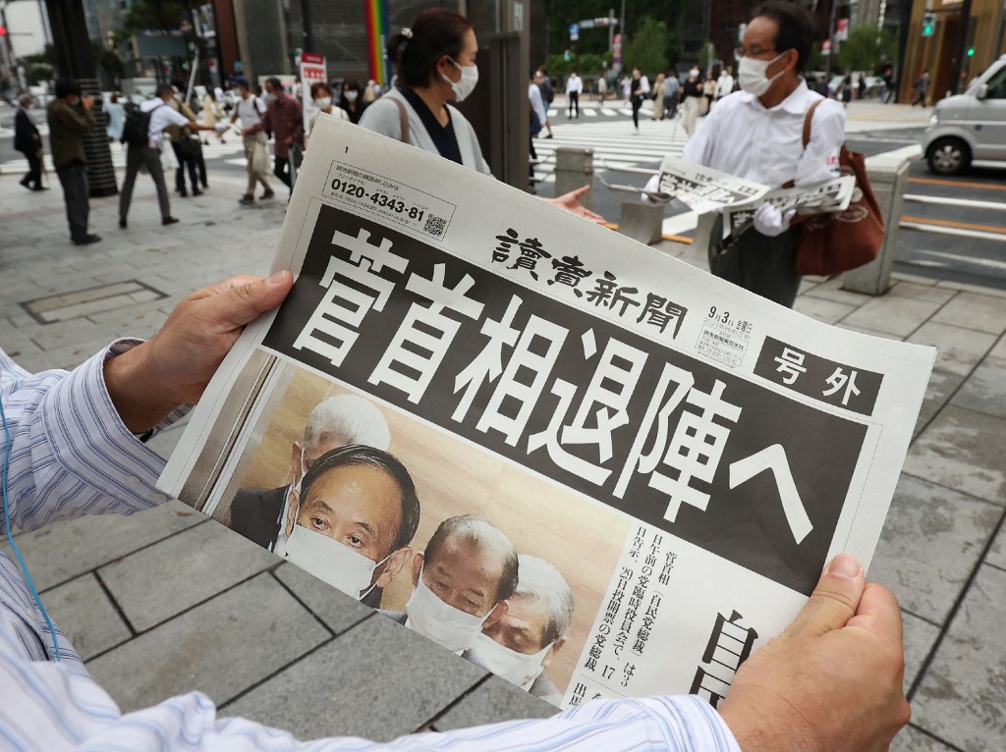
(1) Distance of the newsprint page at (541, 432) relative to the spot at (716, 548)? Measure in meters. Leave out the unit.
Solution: 0.121
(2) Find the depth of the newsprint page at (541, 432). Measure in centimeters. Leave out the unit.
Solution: 52.1
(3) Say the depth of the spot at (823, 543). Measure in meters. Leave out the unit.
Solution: 0.495
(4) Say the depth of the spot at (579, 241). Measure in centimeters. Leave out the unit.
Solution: 54.4
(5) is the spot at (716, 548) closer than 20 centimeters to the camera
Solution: nope
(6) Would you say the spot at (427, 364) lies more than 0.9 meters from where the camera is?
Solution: nope
